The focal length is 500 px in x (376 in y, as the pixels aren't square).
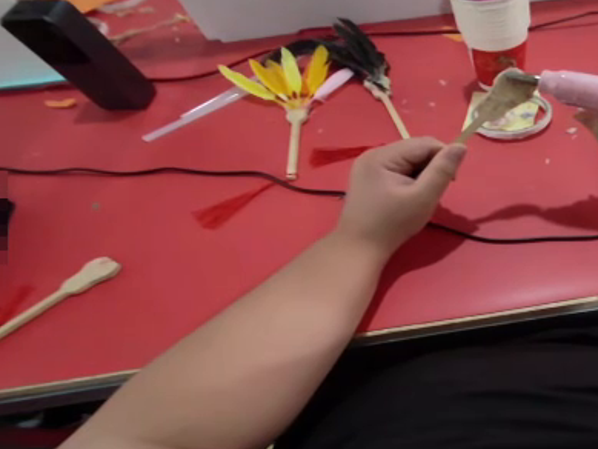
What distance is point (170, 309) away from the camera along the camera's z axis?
20.85 inches

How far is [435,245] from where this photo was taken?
44.9cm

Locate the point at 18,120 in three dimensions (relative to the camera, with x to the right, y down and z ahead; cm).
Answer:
(-29.3, -14.7, 81.4)

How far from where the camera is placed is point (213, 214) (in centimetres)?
58.5

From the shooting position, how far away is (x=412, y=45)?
69.0 centimetres

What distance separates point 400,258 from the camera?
17.61 inches

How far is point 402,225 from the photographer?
41.2 cm

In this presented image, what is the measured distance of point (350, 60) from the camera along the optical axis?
0.68 meters

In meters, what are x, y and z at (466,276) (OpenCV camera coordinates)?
(0.185, 0.075, 0.583)

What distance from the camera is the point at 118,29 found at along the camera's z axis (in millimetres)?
923

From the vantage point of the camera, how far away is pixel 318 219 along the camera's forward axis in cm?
54.3

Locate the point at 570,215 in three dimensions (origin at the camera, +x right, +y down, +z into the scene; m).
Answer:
(0.232, -0.020, 0.419)

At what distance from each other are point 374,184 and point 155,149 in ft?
1.11

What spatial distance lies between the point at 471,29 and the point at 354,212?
283 millimetres
